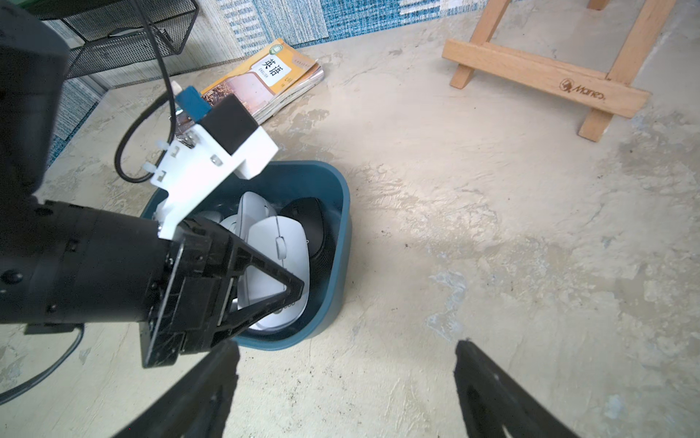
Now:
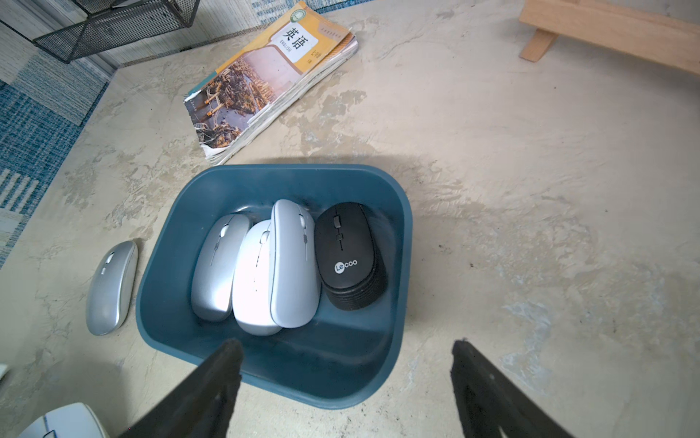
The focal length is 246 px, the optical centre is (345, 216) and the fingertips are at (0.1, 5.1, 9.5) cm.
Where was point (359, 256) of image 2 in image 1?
[311, 237]
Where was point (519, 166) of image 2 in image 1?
[446, 167]
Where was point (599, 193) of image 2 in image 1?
[504, 186]
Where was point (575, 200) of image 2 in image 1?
[486, 192]
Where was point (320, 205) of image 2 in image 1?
[284, 201]
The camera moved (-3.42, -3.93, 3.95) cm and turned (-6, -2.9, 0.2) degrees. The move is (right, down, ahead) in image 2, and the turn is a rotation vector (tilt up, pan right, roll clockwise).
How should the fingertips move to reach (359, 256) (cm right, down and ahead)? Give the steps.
Same point in image 1: (311, 237)
Lens distortion: small
With the camera's turn undone = (311, 237) rotated by (6, 2.9, -0.2) degrees = (324, 211)
Parallax in y = 211 − 256 = -45 px
Pixels from centre = 211 − 216 = -5 px
Depth = (focal length × move down − pixels from centre × move ahead) / parallax = (246 × (-3.93) − (-5) × 3.95) / (-45) = (-966.78 − (-19.75)) / (-45) = -947.03 / (-45) = 21.0 cm
Right of the camera ≈ 1.2 cm
Down from the camera ≈ 3.1 cm
From the fingertips = (right, down, depth) − fingertips = (1.2, 3.1, 21.0) − (0.1, 5.1, 9.5) = (1.1, -2.0, 11.5) cm
Is that point where the fingertips would close? no
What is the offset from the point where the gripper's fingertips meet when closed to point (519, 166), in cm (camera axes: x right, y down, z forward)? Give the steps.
Same point in image 1: (446, 167)
Lens distortion: small
With the camera's turn undone = (446, 167) rotated by (6, 2.9, -0.2) degrees = (464, 138)
Parallax in x = 464 − 519 = -55 px
Pixels from centre = 464 − 345 = 119 px
Depth = (focal length × move right − pixels from centre × move ahead) / parallax = (246 × (-3.42) − 119 × 3.95) / (-55) = (-841.32 − 470.05) / (-55) = -1311.37 / (-55) = 23.8 cm
Right of the camera ≈ 16.8 cm
Down from the camera ≈ -4.6 cm
From the fingertips = (right, down, depth) − fingertips = (16.8, -4.6, 23.8) − (0.1, 5.1, 9.5) = (16.7, -9.7, 14.3) cm
Is that point where the fingertips would close? no
